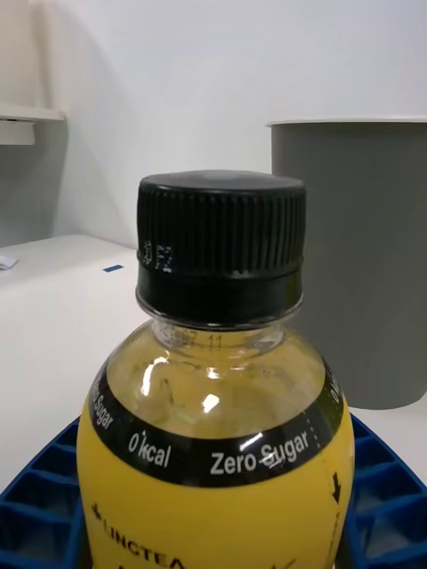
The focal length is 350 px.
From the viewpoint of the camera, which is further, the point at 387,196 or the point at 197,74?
the point at 197,74

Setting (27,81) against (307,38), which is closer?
(307,38)

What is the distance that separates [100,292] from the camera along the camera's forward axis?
0.526m

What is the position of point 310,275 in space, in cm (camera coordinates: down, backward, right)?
(-0.8, -28.1, 7.9)

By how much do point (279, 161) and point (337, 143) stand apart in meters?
0.056

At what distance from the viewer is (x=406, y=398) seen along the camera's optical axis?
30.4 centimetres

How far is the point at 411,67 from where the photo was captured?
34.0cm

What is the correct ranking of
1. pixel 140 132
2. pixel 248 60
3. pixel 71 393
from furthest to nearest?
pixel 140 132 → pixel 248 60 → pixel 71 393

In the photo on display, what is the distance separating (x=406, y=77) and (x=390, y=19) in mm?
56

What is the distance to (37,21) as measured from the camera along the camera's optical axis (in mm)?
697

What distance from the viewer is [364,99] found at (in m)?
0.372

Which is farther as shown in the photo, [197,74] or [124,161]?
[124,161]

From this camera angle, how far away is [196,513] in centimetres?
7.2

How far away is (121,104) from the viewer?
610 millimetres

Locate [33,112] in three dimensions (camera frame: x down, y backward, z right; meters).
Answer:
(-0.362, -0.722, -0.374)

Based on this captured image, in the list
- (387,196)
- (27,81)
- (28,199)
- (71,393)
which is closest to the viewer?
(387,196)

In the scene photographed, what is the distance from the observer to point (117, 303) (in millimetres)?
490

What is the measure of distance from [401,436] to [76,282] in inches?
18.99

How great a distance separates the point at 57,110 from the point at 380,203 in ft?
2.445

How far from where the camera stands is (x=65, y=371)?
0.347 meters

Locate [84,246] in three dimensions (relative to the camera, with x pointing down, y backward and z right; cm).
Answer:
(-8.2, -74.2, -27.3)

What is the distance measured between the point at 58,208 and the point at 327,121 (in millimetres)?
785

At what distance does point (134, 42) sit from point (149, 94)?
8.2cm
